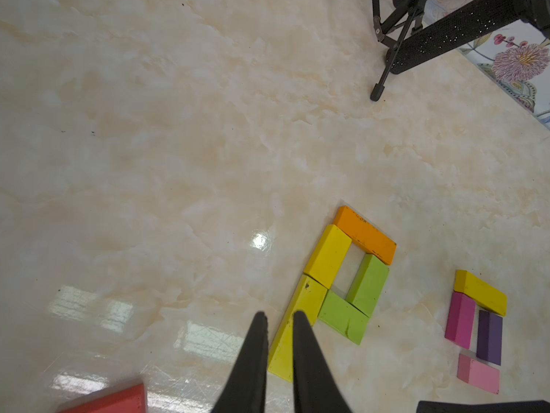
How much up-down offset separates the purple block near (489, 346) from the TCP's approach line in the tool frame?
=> Down: 24.7 cm
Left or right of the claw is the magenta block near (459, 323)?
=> Right
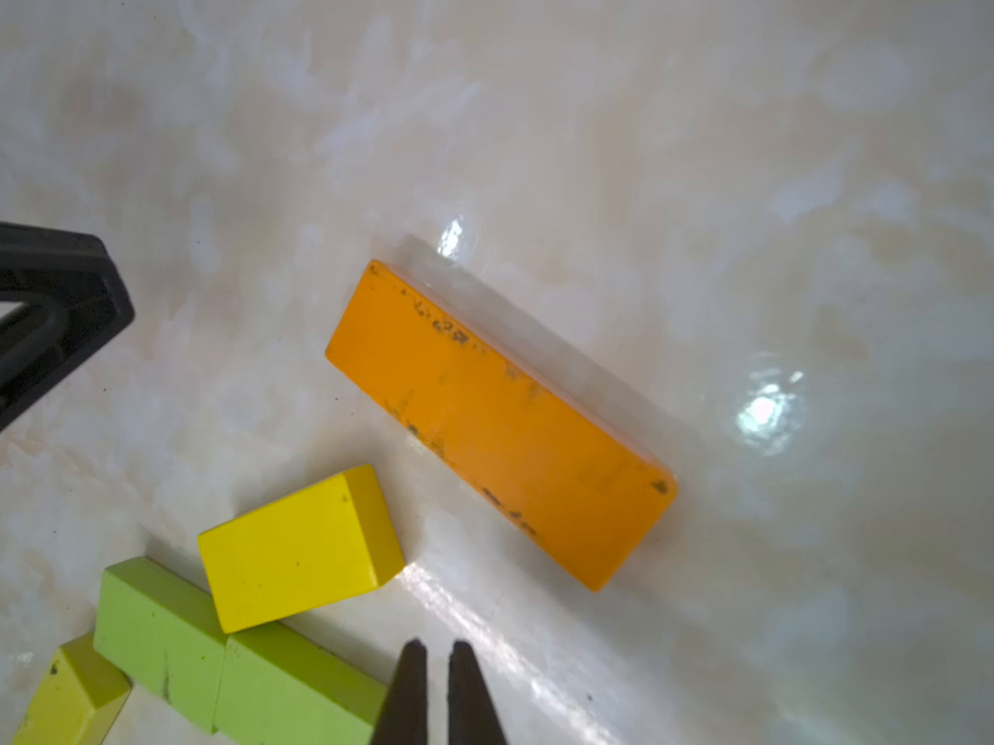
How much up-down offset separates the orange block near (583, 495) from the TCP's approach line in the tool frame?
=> Up: 2.6 cm
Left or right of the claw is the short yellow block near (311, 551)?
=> Left
